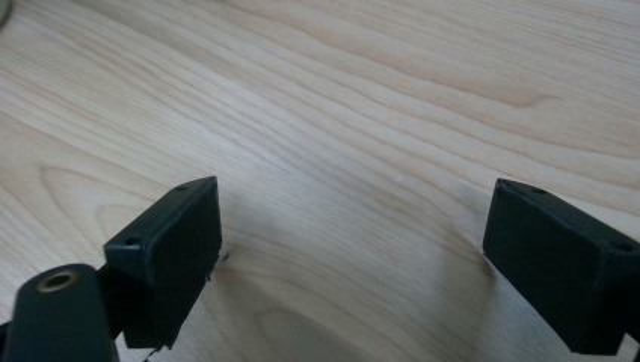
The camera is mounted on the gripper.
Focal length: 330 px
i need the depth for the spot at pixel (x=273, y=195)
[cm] The spot at pixel (x=273, y=195) sits about 11.5 cm away.
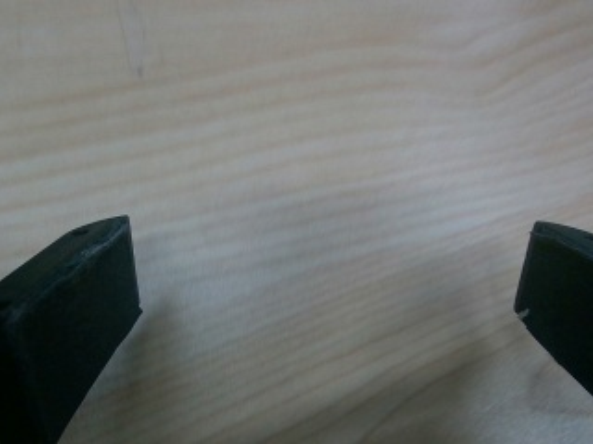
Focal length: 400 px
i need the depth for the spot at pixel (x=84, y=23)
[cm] The spot at pixel (x=84, y=23) sits about 15.8 cm away.
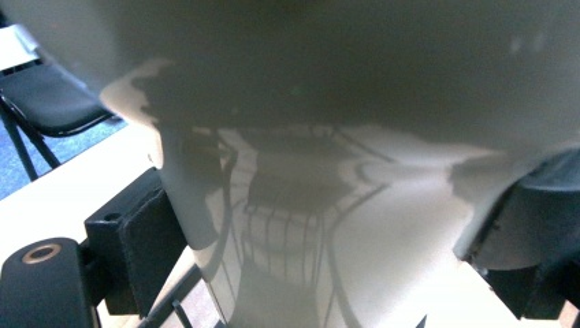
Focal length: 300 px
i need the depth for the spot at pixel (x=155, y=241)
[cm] The spot at pixel (x=155, y=241) sits about 7.1 cm away.
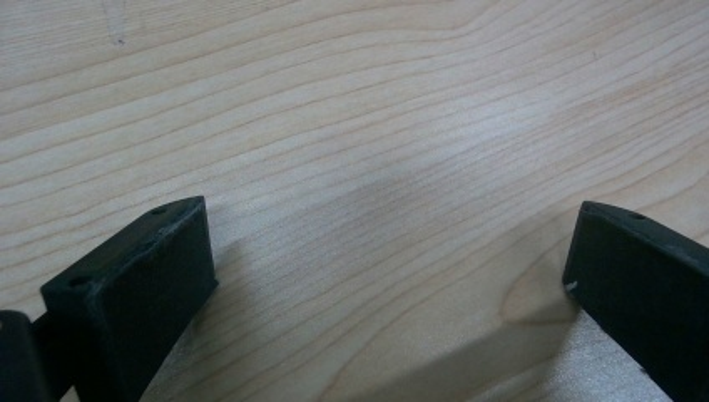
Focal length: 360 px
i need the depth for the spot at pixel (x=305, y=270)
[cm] The spot at pixel (x=305, y=270) sits about 9.8 cm away.
